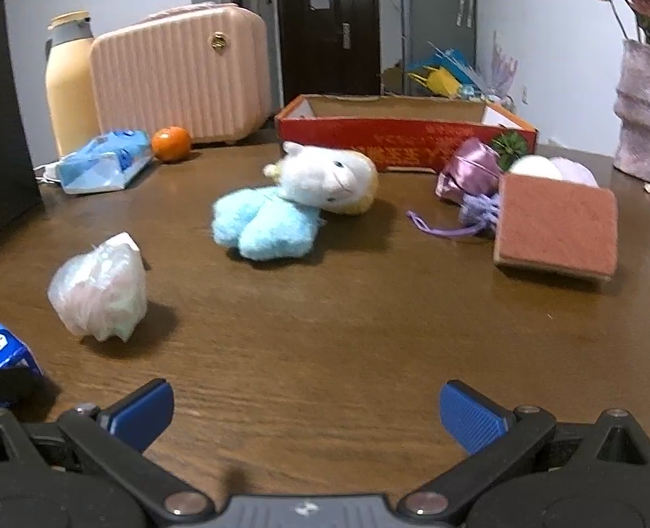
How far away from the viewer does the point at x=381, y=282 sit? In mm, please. 295 mm.
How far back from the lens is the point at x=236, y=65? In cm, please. The point at x=236, y=65 sits about 58.2 cm away.
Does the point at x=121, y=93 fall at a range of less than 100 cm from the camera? Yes
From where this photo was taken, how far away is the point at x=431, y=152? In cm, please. Estimated at 48.4 cm.
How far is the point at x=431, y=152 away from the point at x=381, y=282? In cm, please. I'd say 25.9 cm.
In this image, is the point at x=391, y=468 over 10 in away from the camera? No
